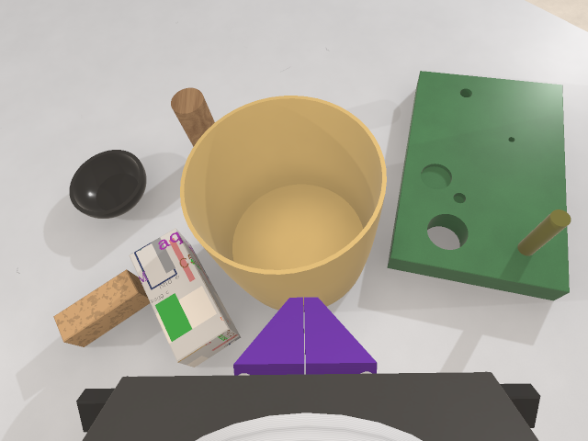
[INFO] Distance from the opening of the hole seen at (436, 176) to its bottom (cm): 0.4 centimetres
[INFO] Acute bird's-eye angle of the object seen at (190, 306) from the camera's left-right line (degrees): 58°
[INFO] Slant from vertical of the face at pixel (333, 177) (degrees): 4°
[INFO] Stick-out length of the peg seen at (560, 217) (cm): 5.0 centimetres
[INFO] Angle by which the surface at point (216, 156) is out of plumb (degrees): 1°
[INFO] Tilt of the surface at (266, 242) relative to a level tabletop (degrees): 0°
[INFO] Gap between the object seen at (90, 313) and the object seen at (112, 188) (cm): 5.8 centimetres
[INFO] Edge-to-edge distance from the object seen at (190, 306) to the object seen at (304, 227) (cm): 1.8 centimetres
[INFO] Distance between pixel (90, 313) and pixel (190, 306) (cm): 7.9 centimetres
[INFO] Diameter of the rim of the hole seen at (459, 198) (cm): 0.9 centimetres
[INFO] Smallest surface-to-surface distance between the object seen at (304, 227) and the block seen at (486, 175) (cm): 1.5 centimetres
